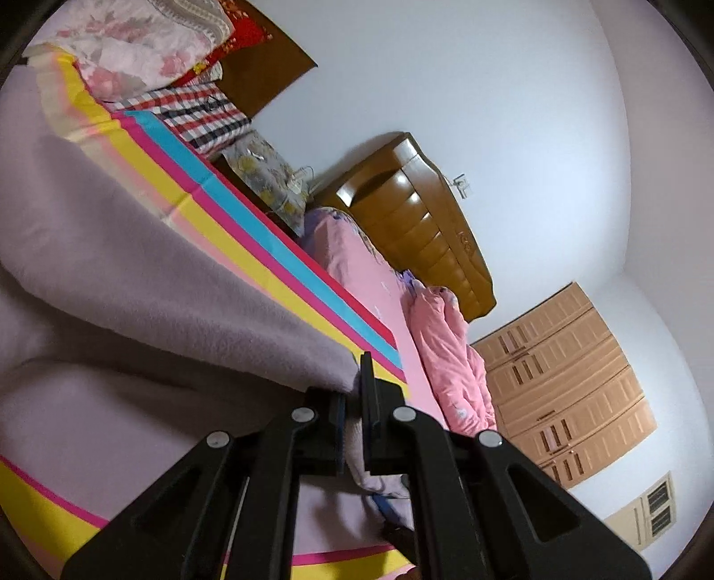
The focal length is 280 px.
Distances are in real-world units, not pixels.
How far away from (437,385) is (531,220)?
5.097 ft

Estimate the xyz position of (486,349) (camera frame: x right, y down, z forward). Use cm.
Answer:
(134.7, 57.6, 254.2)

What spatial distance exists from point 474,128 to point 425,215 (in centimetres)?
64.7

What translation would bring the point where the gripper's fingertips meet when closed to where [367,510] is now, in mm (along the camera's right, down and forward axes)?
(17, 247, 144)

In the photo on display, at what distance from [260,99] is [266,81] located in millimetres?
106

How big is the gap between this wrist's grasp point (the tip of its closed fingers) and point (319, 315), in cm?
34.5

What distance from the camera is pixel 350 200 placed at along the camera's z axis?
4.759 feet

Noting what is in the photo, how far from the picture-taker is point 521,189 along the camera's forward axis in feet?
5.234

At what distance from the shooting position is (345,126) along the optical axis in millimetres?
1285

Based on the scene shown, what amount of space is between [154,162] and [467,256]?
6.302 feet

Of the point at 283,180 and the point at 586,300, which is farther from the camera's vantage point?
the point at 586,300

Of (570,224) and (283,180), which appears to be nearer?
(283,180)

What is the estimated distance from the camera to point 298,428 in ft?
0.223

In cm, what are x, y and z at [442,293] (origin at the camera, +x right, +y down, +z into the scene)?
(49.1, 0.4, 149.6)

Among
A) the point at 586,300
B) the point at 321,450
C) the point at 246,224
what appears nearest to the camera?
the point at 321,450

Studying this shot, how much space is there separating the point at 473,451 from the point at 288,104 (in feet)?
5.063

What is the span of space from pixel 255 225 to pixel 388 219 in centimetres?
117.9

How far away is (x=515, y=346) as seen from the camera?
7.794ft

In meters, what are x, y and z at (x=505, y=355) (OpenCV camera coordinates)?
(1.499, 0.619, 2.398)

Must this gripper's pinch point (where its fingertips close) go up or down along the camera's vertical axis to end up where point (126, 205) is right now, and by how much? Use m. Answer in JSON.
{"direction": "up", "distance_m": 0.078}

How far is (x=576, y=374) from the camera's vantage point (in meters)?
1.845

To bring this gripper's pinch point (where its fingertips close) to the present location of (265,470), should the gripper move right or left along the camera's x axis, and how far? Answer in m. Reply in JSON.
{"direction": "left", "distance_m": 0.020}

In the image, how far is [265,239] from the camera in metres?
0.445

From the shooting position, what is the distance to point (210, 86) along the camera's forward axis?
0.876m

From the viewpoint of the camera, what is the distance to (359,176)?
1403 millimetres

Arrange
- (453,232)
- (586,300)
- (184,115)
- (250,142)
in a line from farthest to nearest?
(586,300), (453,232), (250,142), (184,115)

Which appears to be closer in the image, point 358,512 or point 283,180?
point 358,512
